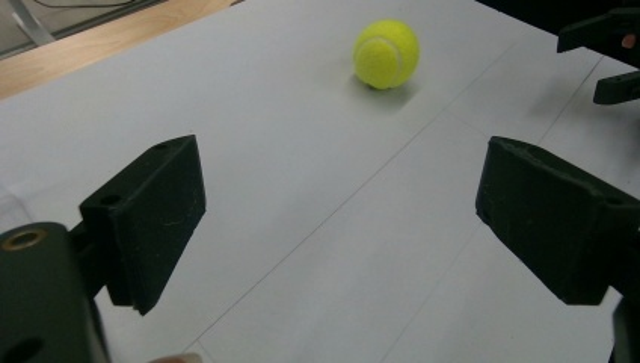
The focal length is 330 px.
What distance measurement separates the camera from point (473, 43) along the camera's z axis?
42.4 centimetres

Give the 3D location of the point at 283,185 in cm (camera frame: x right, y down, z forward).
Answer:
(-3.1, 0.3, 27.3)

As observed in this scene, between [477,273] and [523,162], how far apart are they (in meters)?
0.190

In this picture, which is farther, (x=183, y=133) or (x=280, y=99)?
(x=280, y=99)

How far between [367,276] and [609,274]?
0.579 feet

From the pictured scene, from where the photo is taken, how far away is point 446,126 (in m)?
0.331

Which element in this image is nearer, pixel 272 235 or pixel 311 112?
pixel 272 235

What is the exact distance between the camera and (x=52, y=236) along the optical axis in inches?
2.46

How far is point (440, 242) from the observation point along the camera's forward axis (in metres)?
0.255

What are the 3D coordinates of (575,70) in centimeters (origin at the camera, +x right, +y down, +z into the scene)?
(32.0, -13.9, 40.6)

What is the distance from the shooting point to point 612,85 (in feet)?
0.846

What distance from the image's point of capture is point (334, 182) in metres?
0.279

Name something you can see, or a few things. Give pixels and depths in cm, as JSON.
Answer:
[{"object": "ball", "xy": [387, 52], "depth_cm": 30.4}]

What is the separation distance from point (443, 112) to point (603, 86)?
0.128m

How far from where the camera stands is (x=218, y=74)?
0.346 m

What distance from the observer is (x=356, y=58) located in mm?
324

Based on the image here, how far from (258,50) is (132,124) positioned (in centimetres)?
16.2

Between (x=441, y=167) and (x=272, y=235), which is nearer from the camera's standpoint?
(x=272, y=235)
